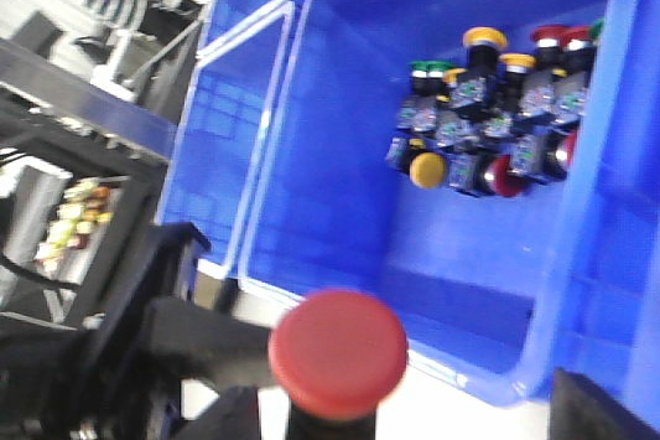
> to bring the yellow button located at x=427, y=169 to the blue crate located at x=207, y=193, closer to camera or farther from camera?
farther
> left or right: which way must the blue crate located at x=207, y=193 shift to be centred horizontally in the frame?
right
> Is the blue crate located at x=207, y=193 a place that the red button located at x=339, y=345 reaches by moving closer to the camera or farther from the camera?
farther
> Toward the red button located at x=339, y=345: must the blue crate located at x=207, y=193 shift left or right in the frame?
right
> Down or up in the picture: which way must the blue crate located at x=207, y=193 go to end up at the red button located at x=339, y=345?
down
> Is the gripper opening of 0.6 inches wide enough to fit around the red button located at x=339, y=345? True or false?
false
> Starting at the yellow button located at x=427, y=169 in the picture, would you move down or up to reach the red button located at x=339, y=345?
down
